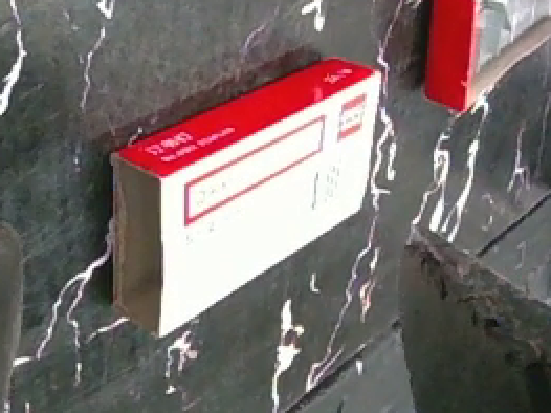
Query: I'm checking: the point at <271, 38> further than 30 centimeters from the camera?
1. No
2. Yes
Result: 1
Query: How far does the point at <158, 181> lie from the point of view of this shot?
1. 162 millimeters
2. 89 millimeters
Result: 1
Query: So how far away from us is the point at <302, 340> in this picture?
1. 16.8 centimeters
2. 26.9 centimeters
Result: 2
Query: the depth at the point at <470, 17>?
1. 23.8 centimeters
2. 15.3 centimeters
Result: 1
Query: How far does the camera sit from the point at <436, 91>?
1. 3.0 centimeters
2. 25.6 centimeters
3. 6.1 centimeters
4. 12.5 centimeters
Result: 2
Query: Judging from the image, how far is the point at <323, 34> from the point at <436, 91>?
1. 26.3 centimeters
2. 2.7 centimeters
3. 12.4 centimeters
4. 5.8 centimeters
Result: 4
